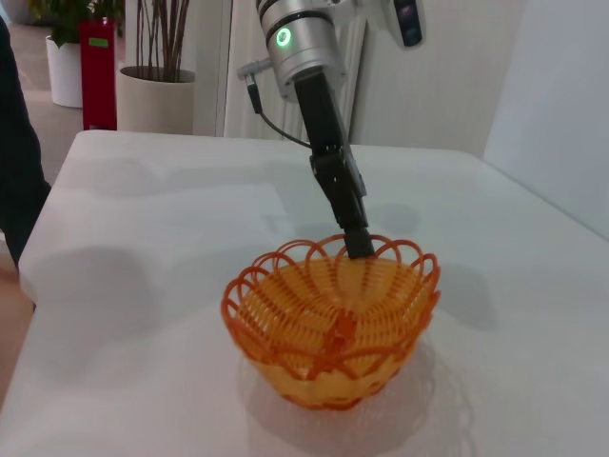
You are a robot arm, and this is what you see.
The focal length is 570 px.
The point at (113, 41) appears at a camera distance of 127.5 in.
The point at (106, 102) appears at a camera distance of 124.1 in.
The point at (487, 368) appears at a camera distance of 15.5 in.
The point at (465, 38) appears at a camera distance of 53.0 in.
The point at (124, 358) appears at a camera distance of 14.2 in.
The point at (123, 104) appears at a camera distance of 101.7 in.
